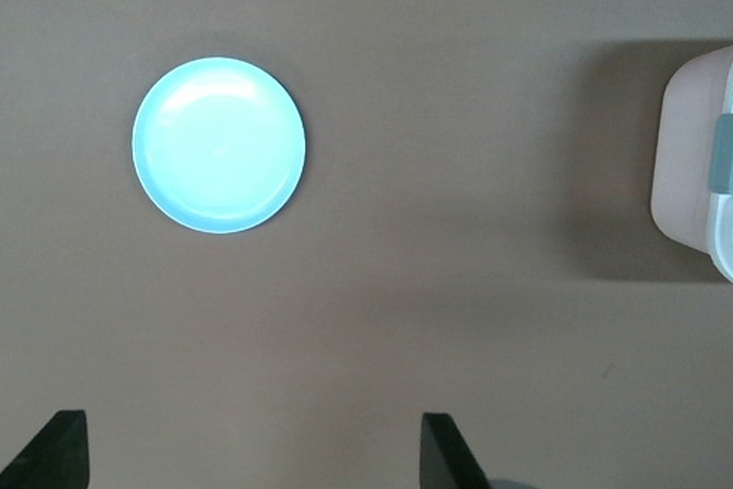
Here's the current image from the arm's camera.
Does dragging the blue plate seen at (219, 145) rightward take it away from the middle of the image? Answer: no
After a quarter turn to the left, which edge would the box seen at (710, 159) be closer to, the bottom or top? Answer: top
